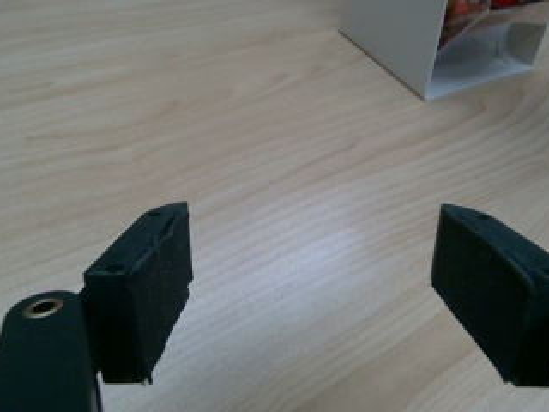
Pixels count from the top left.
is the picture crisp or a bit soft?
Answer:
it's a bit soft and grainy, without much fine detail.
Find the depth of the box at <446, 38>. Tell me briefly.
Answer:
It's 0.271 m away.
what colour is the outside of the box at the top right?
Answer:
white
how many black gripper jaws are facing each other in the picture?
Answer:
two
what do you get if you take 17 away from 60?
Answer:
taking 17 away from 60 leaves 43.
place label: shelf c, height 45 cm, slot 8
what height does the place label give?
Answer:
the label gives a height of 45 cm.
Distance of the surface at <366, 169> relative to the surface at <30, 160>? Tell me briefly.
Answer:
It's about 0.208 m.
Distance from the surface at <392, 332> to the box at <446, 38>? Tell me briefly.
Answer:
I'd say 0.218 m.
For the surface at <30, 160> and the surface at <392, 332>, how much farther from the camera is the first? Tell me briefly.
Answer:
by 0.049 m
